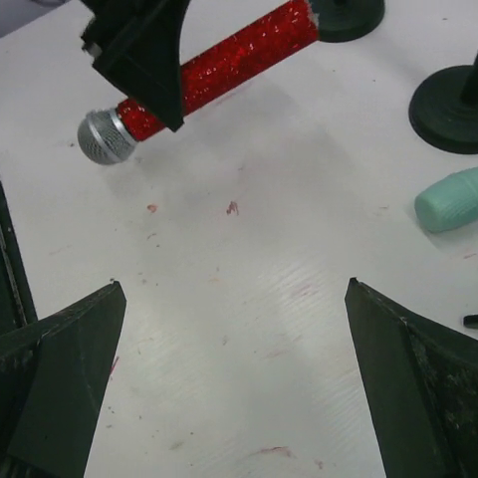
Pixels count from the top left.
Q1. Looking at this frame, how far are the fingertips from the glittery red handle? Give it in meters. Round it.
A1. 0.24 metres

